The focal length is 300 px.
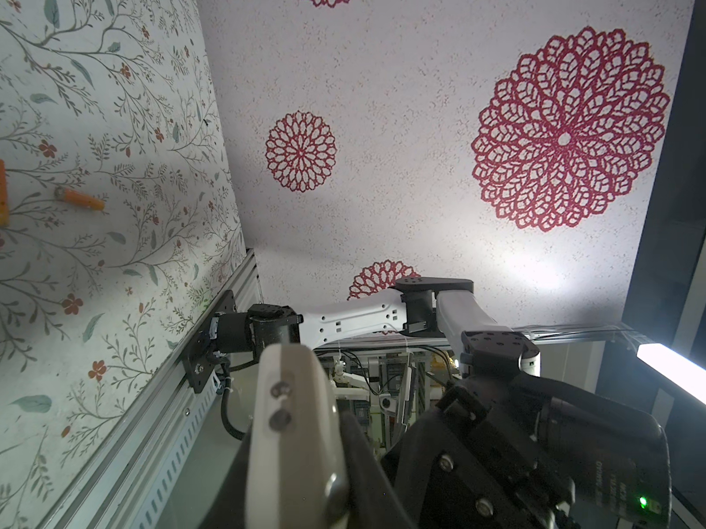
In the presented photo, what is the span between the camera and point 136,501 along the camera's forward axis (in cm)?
27.2

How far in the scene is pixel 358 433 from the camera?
0.078 m

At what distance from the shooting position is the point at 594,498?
20.9cm

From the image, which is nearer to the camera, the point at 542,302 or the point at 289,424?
the point at 289,424

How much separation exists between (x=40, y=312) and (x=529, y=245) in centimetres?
91.3

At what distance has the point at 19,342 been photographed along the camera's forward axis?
17.4 centimetres

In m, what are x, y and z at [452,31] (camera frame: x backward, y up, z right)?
(-0.646, 0.447, 0.195)

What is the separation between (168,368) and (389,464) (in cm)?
37.4

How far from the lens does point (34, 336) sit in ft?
0.605

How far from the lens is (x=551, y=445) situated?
0.221m

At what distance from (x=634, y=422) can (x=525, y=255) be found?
65.6 centimetres

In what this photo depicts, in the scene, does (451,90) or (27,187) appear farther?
(451,90)

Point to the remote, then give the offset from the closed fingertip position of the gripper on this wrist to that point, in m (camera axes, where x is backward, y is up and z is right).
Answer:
[294, 411], offset (0.025, 0.018, 0.003)

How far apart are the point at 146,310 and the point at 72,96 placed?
21.4 centimetres

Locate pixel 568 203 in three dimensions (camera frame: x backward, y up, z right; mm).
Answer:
(-786, 133, 491)

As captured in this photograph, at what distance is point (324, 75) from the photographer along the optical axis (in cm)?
64.7

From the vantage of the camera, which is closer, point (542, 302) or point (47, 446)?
point (47, 446)

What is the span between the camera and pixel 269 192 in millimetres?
718
